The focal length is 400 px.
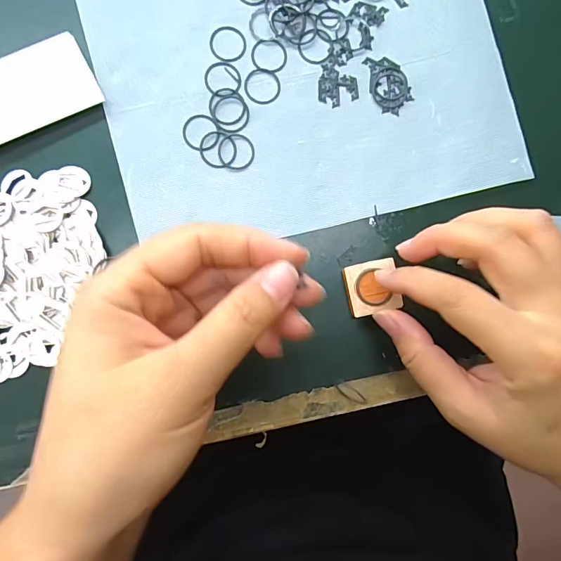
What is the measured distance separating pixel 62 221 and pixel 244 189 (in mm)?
99

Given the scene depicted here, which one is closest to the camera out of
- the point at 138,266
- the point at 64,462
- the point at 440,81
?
the point at 64,462

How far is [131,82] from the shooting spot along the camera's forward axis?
0.741 feet

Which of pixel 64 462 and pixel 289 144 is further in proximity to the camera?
pixel 289 144

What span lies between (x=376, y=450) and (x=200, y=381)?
0.822ft

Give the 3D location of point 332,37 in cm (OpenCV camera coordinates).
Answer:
(3.0, -14.3, 23.8)

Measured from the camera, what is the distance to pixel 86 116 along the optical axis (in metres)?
0.22

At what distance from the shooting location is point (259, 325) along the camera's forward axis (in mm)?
147

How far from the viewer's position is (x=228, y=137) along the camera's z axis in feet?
0.76

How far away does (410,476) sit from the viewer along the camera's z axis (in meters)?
0.32

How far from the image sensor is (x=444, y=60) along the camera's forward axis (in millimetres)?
243

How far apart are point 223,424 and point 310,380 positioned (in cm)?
5.4

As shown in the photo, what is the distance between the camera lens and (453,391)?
0.19m

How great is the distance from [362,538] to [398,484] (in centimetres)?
4.9

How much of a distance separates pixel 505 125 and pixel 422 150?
0.05 metres

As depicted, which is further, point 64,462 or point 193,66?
point 193,66

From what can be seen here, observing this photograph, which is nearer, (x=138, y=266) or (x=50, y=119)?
(x=138, y=266)

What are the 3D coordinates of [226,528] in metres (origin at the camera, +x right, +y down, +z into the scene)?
(-0.039, 0.177, 0.289)

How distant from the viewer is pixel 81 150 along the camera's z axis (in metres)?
0.22

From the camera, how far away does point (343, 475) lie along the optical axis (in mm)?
325

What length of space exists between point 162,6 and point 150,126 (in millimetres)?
69

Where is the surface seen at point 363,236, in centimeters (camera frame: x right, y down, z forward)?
(4.9, -2.6, 23.7)

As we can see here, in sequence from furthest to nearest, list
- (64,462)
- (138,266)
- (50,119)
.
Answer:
(50,119)
(138,266)
(64,462)
